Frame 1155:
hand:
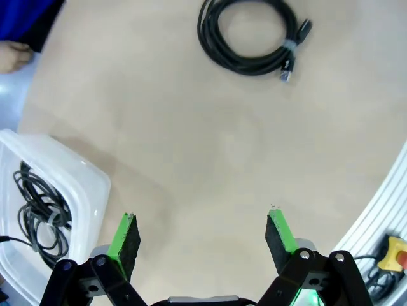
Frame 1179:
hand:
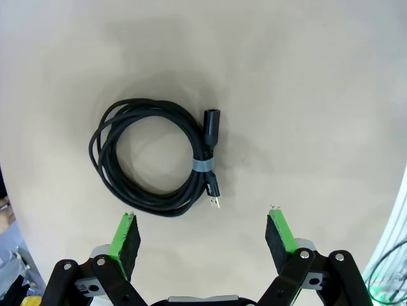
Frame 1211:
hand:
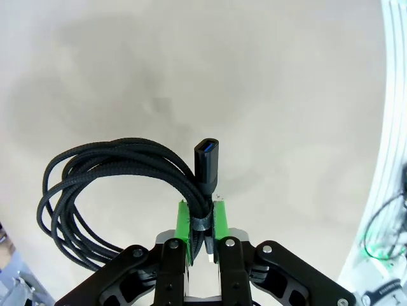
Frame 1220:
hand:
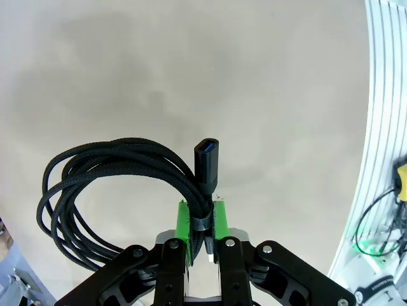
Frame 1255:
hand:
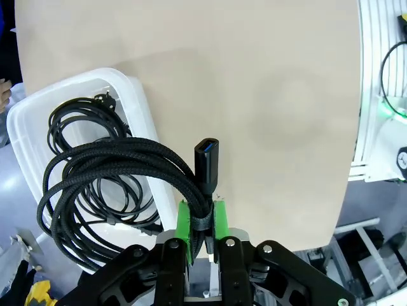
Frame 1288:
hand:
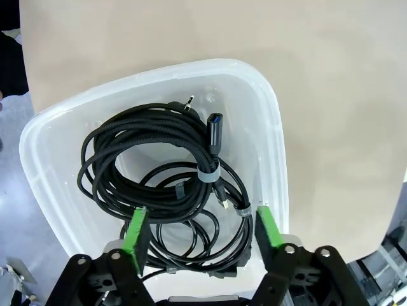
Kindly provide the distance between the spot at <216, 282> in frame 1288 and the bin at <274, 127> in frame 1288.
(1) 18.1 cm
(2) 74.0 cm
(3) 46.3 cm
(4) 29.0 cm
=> 4
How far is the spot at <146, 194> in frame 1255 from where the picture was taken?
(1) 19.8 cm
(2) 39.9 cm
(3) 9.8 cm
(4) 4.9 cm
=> 2
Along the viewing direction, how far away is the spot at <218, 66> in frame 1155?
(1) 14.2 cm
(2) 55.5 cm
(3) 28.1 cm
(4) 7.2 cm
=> 3
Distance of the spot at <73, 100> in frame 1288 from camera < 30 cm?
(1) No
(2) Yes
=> 2
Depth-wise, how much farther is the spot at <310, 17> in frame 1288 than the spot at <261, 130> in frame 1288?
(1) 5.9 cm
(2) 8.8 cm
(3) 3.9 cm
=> 1
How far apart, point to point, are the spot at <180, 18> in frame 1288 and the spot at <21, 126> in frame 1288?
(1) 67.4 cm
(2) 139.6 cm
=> 2
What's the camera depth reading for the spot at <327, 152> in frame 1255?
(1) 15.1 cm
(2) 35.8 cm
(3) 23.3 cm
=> 2
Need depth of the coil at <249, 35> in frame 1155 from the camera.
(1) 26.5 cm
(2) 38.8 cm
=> 1
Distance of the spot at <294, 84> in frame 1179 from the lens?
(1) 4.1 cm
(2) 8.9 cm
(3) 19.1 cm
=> 3
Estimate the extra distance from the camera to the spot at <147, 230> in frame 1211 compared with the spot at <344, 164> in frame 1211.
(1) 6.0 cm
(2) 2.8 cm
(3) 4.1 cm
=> 3
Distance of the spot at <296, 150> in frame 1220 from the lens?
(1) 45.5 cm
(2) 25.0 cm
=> 2
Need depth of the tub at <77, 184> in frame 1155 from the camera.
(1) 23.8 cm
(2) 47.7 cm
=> 1
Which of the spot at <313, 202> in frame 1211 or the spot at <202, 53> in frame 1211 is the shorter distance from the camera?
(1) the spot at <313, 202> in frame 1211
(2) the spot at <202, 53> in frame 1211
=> 2
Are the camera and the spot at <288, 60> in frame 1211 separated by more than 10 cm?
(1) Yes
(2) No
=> 1
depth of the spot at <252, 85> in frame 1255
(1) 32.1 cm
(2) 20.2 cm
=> 1
